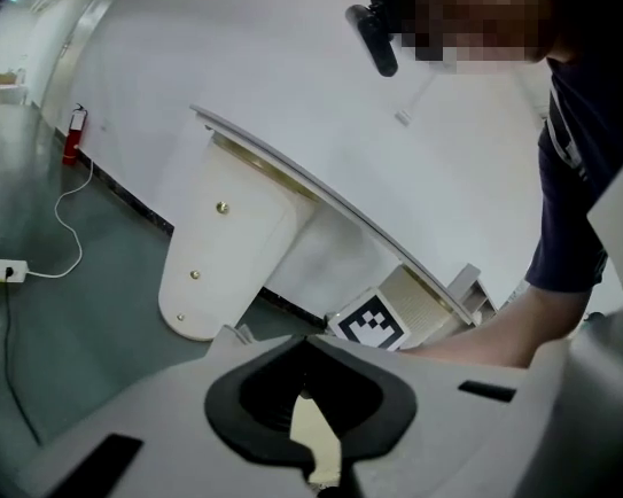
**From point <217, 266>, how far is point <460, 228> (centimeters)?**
131.2

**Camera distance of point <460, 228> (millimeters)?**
913

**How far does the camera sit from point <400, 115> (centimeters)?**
70.8

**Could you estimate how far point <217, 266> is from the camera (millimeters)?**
445

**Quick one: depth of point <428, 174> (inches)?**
31.9

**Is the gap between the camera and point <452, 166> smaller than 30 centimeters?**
Nope.

